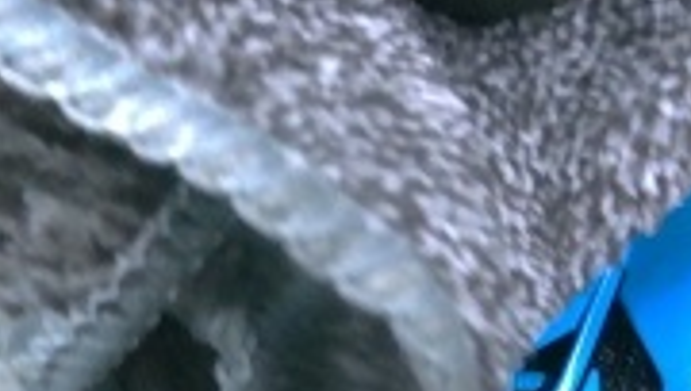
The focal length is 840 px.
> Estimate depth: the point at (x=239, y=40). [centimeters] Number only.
4.8
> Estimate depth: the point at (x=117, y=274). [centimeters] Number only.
5.1
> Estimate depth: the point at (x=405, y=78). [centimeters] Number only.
5.5
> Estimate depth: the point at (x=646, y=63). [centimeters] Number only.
6.5
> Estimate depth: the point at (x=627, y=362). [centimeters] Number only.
8.6
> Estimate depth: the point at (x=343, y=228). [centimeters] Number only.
4.2
